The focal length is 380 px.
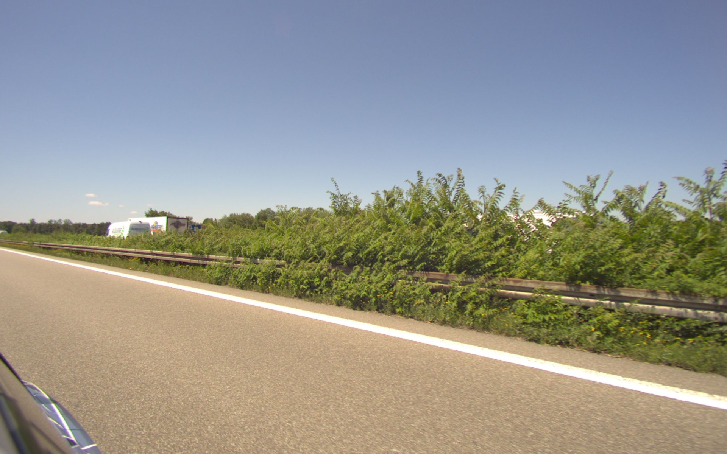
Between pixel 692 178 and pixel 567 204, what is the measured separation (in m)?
2.04

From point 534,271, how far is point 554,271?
0.27 metres

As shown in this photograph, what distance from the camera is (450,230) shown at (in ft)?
23.1

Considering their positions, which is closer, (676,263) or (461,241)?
(676,263)

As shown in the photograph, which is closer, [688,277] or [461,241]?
[688,277]

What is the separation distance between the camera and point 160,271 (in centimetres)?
1297

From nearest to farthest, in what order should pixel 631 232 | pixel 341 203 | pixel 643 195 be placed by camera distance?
1. pixel 631 232
2. pixel 643 195
3. pixel 341 203

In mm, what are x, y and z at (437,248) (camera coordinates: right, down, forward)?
(1424, 403, 6765)

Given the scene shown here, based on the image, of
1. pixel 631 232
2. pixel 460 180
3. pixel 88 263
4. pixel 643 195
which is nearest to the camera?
pixel 631 232

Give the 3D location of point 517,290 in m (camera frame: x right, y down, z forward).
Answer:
(2.33, 0.93, 5.53)

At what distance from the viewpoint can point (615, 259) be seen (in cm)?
501

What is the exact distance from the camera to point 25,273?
47.4ft

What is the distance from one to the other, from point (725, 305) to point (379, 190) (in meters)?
6.58

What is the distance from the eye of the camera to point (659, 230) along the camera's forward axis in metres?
5.25

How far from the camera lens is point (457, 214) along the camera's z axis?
7.37m

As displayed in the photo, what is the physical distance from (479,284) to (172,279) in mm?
9677

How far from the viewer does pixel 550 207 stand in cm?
725

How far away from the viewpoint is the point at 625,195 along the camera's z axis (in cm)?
614

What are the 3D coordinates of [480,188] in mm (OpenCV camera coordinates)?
(2289, -668, 7047)

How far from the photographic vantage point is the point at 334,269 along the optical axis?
8.07 m

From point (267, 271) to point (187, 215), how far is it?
40.4 meters

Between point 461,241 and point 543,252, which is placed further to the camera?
point 461,241

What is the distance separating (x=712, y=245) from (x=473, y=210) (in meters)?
3.35
